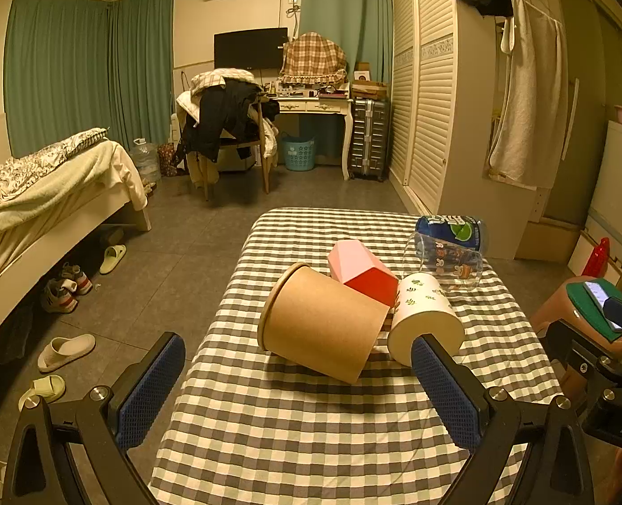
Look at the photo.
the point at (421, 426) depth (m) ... 0.18
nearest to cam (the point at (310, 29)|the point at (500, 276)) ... point at (500, 276)
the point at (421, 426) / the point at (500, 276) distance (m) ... 1.36
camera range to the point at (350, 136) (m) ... 2.11
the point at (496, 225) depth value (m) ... 1.23
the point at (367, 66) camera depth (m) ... 2.10
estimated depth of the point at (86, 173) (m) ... 0.87
